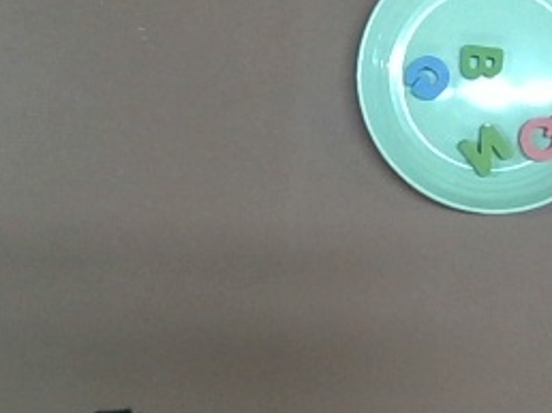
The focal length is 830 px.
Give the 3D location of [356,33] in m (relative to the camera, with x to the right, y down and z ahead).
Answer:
(0.059, -0.129, 0.610)

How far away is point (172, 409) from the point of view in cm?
65.0

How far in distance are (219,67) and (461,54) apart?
7.09 inches

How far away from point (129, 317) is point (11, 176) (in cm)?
13.6

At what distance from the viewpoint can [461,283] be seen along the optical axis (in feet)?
1.996

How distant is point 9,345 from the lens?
2.191ft

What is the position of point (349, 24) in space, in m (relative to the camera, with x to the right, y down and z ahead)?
(0.054, -0.135, 0.610)

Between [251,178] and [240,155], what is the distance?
0.019m

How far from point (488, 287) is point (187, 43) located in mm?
288

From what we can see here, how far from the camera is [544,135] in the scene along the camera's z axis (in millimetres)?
583

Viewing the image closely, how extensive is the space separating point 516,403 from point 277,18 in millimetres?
337

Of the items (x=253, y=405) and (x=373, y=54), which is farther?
(x=253, y=405)

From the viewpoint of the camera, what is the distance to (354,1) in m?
0.608

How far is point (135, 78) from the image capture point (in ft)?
2.098

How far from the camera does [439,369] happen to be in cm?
61.5

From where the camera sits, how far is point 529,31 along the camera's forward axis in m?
0.583

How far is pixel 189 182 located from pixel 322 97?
117 mm

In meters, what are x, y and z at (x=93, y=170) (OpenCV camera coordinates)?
(-0.132, -0.029, 0.649)

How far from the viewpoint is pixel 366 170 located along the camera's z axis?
61.5 centimetres
